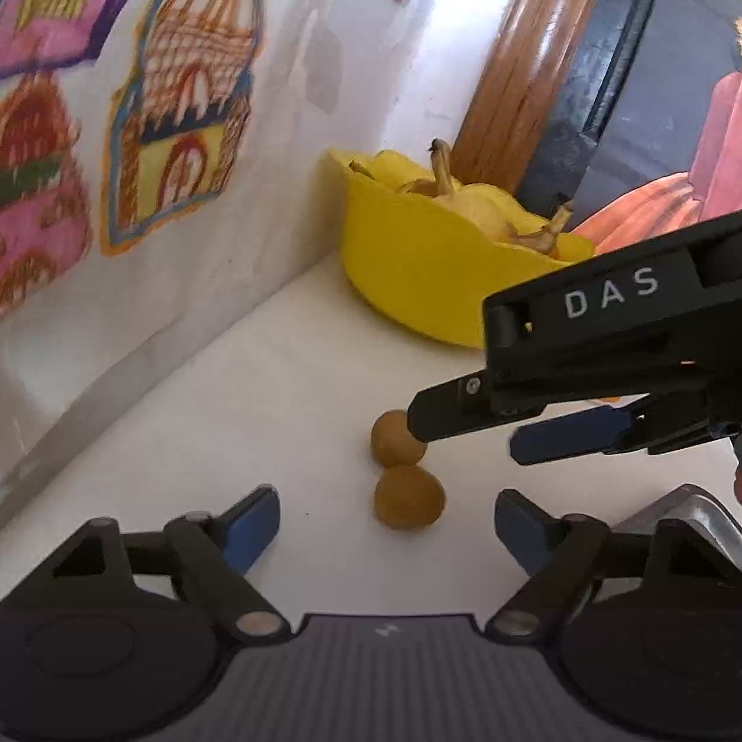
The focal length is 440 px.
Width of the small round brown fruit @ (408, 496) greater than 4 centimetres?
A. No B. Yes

A

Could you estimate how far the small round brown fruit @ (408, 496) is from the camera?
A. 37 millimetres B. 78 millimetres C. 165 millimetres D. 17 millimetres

C

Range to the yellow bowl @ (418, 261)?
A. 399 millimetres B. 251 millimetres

B

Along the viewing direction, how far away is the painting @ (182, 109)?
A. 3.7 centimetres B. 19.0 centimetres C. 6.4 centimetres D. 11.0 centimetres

D

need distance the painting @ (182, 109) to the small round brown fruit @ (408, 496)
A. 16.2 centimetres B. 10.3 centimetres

A

